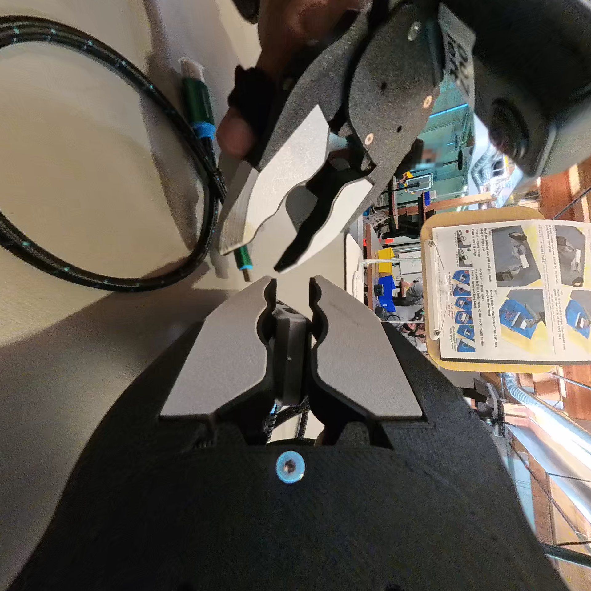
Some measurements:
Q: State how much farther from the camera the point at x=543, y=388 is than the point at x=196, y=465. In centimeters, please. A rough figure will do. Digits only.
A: 492
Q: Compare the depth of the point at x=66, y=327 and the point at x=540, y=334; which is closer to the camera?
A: point at x=66, y=327
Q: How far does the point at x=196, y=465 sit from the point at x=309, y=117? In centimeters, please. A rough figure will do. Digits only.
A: 14
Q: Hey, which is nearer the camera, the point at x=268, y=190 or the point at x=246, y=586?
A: point at x=246, y=586
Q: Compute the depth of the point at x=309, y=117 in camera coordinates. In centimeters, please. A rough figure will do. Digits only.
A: 12
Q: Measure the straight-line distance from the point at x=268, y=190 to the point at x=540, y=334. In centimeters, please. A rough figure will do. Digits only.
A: 62
